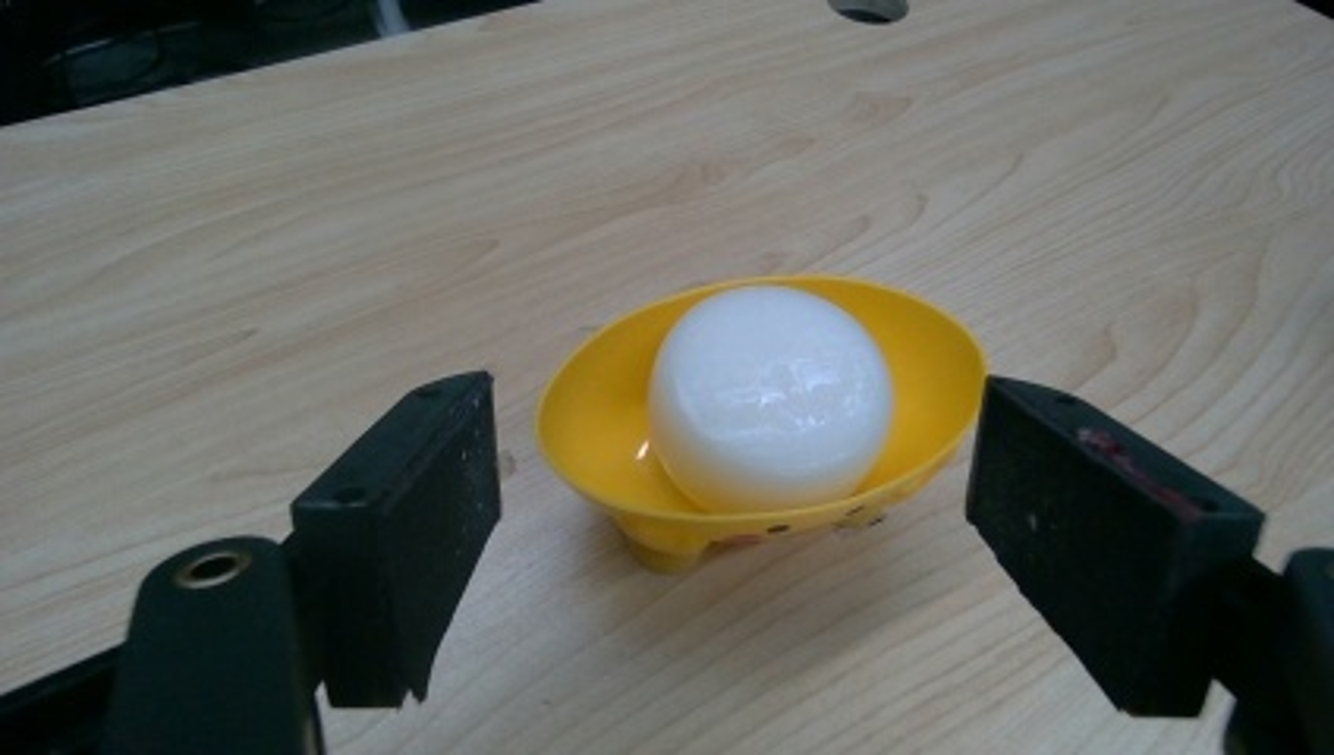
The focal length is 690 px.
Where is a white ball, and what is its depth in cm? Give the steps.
Location: (769, 391)
Edge pixels: (649, 397), (891, 397)
Apparent span = 891 - 649 = 242 px
Real span ~ 6.3 cm
Distance from the camera = focal length * real span / apparent span = 690 * 6.3 / 242 = 18.0 cm
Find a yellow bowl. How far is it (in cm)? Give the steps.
Location: (929, 369)
Edge pixels: (551, 462), (982, 358)
Apparent span = sqrt((982 - 551)**2 + (462 - 358)**2) = 443 px
Real span ~ 12.5 cm
Distance from the camera = focal length * real span / apparent span = 690 * 12.5 / 443 = 19.5 cm
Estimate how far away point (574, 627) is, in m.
0.203
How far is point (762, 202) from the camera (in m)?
0.310
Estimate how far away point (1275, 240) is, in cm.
30.8
